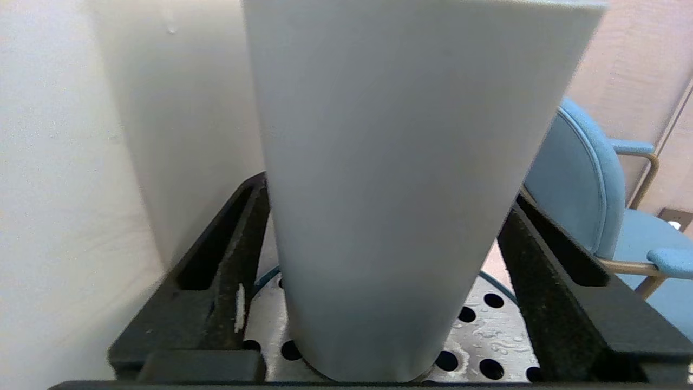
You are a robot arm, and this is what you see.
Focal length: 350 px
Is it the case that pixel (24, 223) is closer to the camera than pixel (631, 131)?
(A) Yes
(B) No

A

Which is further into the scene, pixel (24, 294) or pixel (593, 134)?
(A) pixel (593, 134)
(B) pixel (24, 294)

A

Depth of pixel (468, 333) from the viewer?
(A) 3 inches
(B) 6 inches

B

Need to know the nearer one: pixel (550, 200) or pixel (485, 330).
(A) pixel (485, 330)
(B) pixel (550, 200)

A

